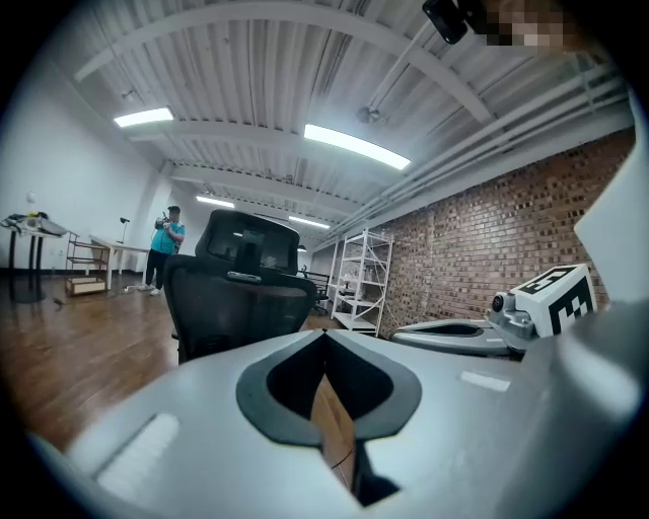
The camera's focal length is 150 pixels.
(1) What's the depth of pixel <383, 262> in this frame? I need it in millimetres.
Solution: 2916
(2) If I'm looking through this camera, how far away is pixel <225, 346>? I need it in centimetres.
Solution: 47.3
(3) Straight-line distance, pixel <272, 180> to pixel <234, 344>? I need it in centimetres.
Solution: 380.4
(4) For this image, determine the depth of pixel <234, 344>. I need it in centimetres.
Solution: 48.7
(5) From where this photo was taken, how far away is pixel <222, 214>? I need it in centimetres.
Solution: 39.2
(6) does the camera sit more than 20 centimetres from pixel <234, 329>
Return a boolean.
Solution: True
